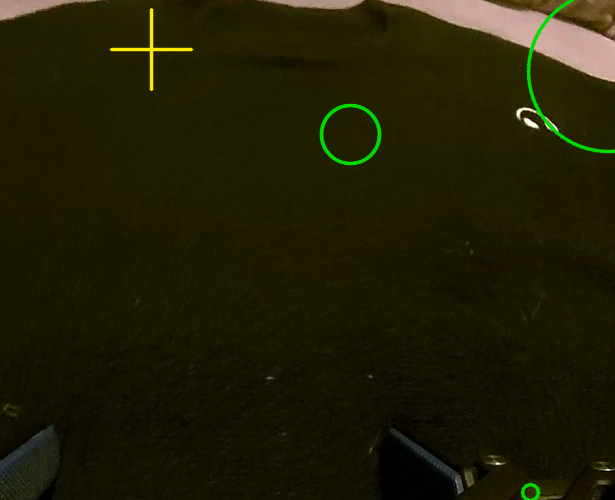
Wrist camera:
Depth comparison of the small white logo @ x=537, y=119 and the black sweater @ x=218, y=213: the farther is the small white logo.
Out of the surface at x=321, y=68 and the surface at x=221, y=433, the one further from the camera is the surface at x=321, y=68.
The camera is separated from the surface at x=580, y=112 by 310 mm.
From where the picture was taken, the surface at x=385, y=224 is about 198 mm away.
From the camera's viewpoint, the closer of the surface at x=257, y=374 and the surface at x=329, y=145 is the surface at x=257, y=374.
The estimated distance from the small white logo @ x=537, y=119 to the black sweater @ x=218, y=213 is 220 mm.
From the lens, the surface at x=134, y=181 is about 201 mm away.
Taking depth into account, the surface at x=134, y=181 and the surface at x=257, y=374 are 104 mm apart.
